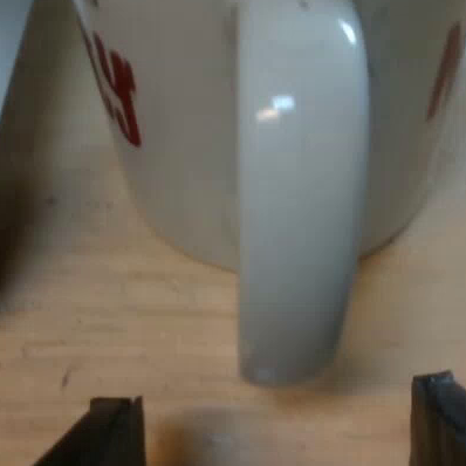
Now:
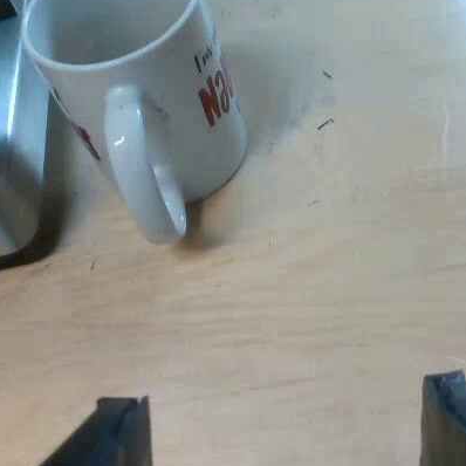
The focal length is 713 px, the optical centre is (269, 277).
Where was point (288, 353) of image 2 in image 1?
out of view
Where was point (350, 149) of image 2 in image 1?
out of view
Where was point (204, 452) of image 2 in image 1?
out of view
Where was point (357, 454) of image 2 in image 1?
out of view
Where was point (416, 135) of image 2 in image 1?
out of view
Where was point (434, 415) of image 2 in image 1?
on the gripper
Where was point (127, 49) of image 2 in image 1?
out of view
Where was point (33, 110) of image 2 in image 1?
out of view
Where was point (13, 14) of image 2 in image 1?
out of view
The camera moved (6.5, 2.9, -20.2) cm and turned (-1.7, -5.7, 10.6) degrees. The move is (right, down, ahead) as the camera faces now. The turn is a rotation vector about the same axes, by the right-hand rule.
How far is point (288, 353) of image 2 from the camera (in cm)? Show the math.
Same point in image 1: out of view, so can't triangulate
Estimated depth ≈ 31.2 cm
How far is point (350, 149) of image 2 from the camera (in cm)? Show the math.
Same point in image 1: out of view, so can't triangulate
Estimated depth ≈ 37.0 cm
